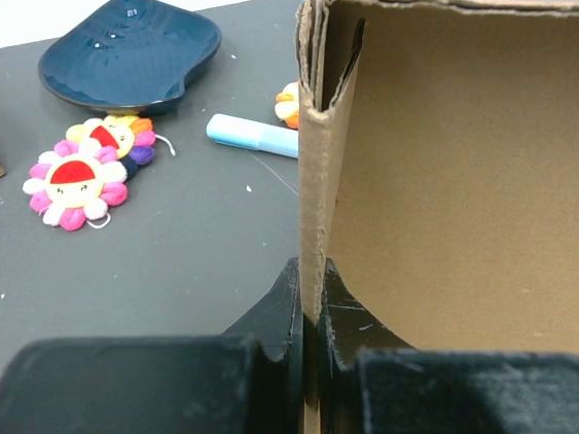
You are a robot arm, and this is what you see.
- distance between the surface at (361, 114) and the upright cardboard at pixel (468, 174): 0.04 metres
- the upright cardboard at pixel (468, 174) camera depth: 0.14 metres
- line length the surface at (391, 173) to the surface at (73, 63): 0.36 metres
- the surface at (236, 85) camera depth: 0.38 metres
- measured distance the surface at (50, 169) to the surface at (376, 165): 0.25 metres
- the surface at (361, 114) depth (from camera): 0.13 metres
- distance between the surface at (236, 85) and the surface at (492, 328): 0.31 metres
